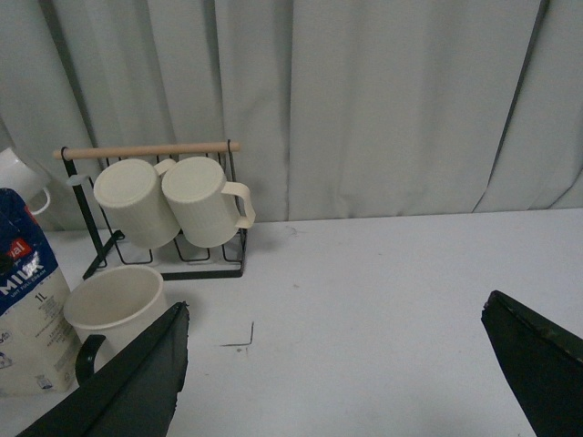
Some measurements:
What distance is the spot at (311, 309) from the camera at? In centimeters, please.

45.7 centimetres.

Compared to the spot at (566, 404), how much farther from the lens is the spot at (207, 77)? In centimeters, please.

40.4 centimetres.

Order the spot at (108, 334) and the spot at (283, 316) by distance to the camera: which is closest?

The spot at (108, 334).

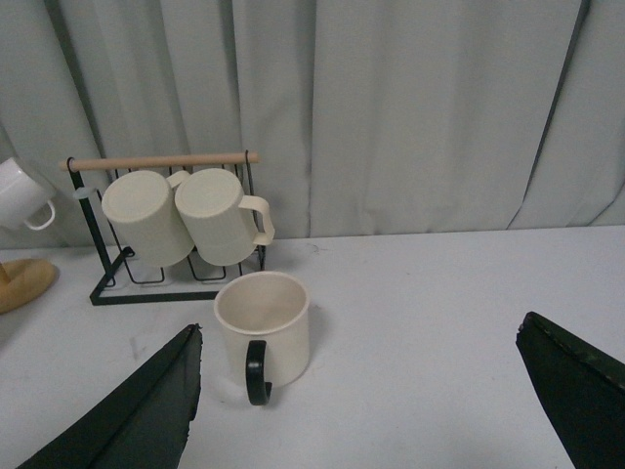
What distance is the spot at (47, 242) from the camera at? In centimeters, please.

63.0 centimetres.

Compared to the spot at (238, 331), how much farther from the lens is the spot at (377, 30)? In centimeters, please.

10.3 centimetres.

Order the spot at (47, 279) and the spot at (91, 444) by distance to the camera: which is closest?

The spot at (91, 444).

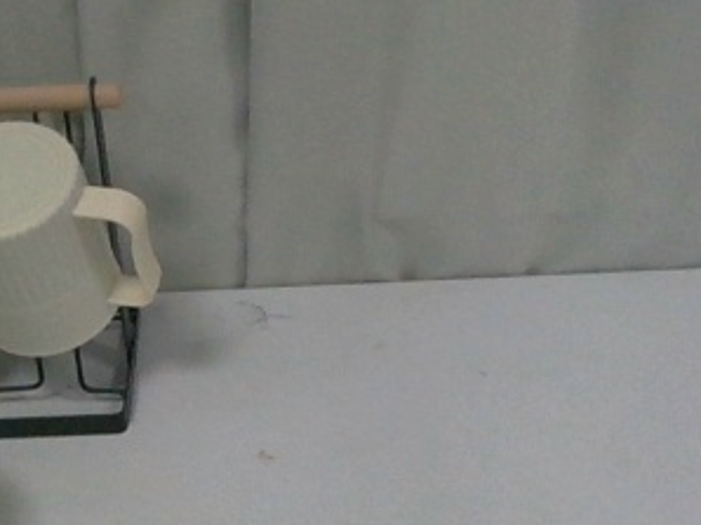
What distance is the spot at (542, 509) from the camera at? In centimeters, please.

46.6 centimetres.

